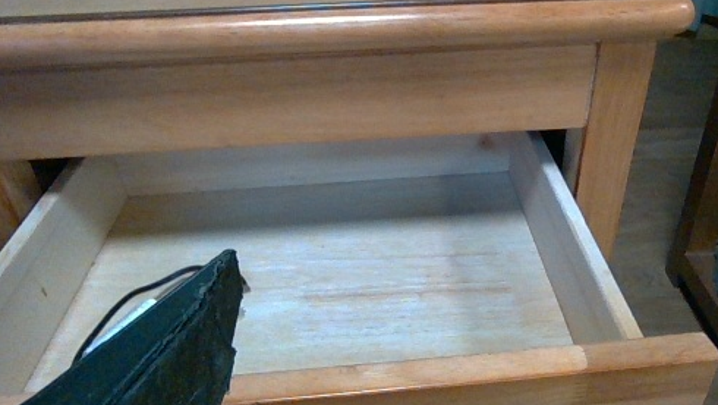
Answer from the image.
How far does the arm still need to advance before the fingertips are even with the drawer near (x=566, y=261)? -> 20.8 centimeters
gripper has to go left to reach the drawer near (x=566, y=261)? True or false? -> false
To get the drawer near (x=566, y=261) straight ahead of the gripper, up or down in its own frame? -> down
